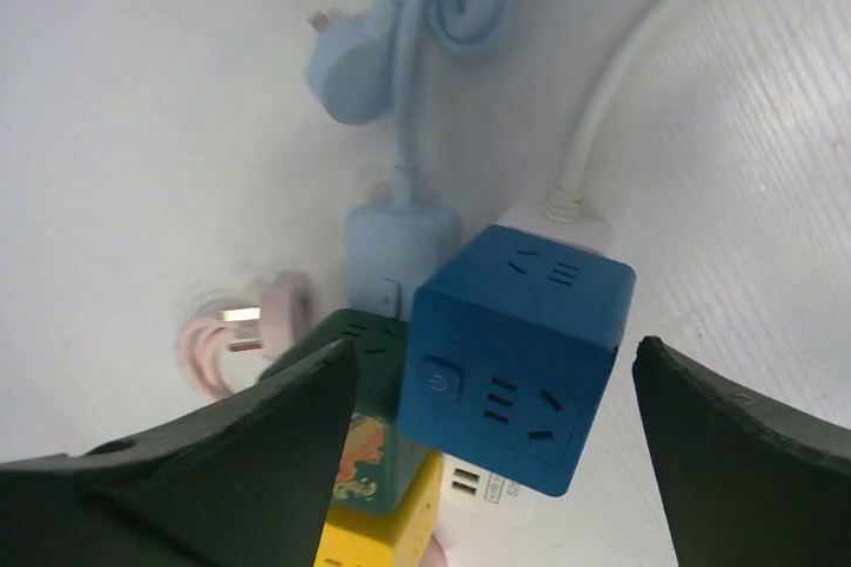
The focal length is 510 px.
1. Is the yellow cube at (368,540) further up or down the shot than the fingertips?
In the shot, the yellow cube at (368,540) appears further down.
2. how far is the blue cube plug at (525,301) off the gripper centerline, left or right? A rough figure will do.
From here, 1cm to the right.
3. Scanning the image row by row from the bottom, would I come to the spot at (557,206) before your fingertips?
No.
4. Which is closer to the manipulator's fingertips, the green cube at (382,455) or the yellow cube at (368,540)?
The green cube is the closer one.
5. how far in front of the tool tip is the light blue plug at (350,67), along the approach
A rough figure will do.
Approx. 10cm.
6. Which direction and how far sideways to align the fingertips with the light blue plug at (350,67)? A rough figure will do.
For the light blue plug at (350,67): 5cm to the left.
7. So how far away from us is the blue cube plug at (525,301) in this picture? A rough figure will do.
The depth is 14cm.
